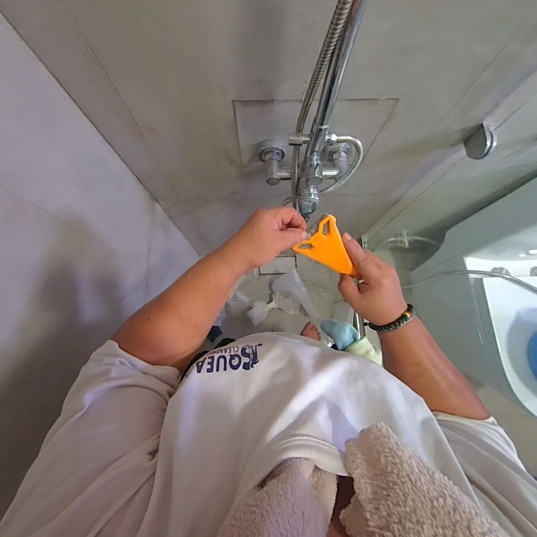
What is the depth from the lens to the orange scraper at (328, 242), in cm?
30.7
